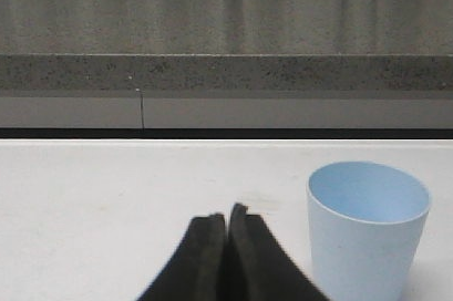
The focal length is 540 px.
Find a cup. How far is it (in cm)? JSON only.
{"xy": [369, 208], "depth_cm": 38.5}
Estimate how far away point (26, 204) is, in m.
0.475
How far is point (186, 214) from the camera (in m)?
0.463
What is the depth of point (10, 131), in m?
0.599
